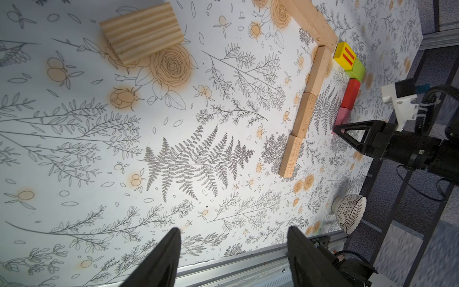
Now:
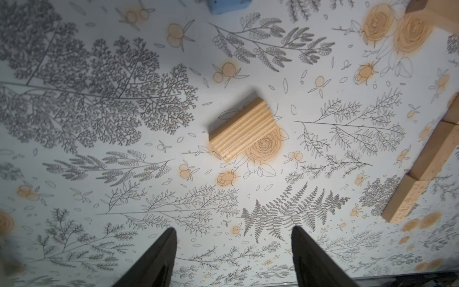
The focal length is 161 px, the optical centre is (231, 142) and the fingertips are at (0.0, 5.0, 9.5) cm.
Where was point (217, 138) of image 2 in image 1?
[110, 25]
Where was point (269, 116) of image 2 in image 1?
[175, 23]
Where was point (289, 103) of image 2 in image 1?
[197, 30]
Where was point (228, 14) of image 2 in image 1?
out of view
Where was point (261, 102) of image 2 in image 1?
[166, 4]
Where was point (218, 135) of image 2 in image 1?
[112, 20]
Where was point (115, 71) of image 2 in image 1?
out of view
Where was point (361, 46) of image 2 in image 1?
[251, 6]
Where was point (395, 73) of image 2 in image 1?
[274, 40]
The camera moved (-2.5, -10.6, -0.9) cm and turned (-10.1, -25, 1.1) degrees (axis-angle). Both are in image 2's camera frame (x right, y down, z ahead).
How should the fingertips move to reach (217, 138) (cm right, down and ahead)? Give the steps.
In image 1: (110, 25)
Lens distortion: small
Without the rotation = (110, 25) rotated by (10.1, 25, -1.1) degrees = (186, 8)
Shift in y = 8 − 138 = -130 px
Pixels from centre = 8 − 142 = -134 px
Depth = (focal length × move down − pixels from centre × move ahead) ÷ shift = (161 × (-10.6) − (-134) × (-0.9)) ÷ (-130) = (-1706.6 − 120.6) ÷ (-130) = -1827.2 ÷ (-130) = 14.1 cm
Right of the camera = (x − centre x) × depth ÷ focal length = (217 − 231) × 14.1 ÷ 161 = -1.2 cm
Down from the camera = (y − centre y) × depth ÷ focal length = (138 − 142) × 14.1 ÷ 161 = -0.4 cm
From the fingertips = (right, down, depth) − fingertips = (-1.2, -0.4, 14.1) − (0.0, 5.0, 9.5) = (-1.2, -5.4, 4.6) cm
Would closing now pinch that exact spot? no
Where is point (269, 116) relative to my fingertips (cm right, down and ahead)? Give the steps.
In image 1: (175, 23)
Lens distortion: small
Without the rotation = (175, 23) rotated by (10.1, 25, -1.1) degrees = (242, -18)
Shift in y = -18 − 116 = -134 px
Pixels from centre = -18 − 142 = -160 px
Depth = (focal length × move down − pixels from centre × move ahead) ÷ shift = (161 × (-10.6) − (-160) × (-0.9)) ÷ (-134) = (-1706.6 − 144) ÷ (-134) = -1850.6 ÷ (-134) = 13.8 cm
Right of the camera = (x − centre x) × depth ÷ focal length = (269 − 231) × 13.8 ÷ 161 = 3.3 cm
Down from the camera = (y − centre y) × depth ÷ focal length = (116 − 142) × 13.8 ÷ 161 = -2.2 cm
From the fingertips = (right, down, depth) − fingertips = (3.3, -2.2, 13.8) − (0.0, 5.0, 9.5) = (3.3, -7.2, 4.3) cm
Would closing now pinch that exact spot? no
